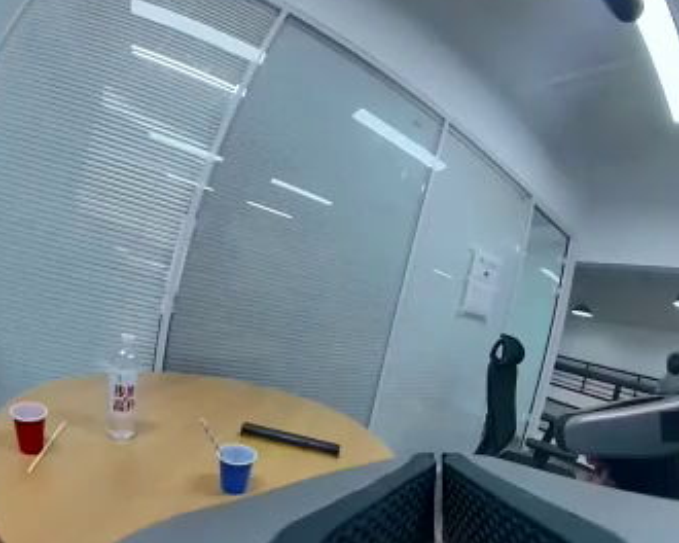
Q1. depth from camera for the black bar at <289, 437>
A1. About 0.77 meters.

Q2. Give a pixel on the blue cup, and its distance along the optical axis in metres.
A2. <239, 469>, 0.52 meters

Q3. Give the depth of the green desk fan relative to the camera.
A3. The camera can't see the green desk fan from here.

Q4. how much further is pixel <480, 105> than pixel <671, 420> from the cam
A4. About 1.83 meters.

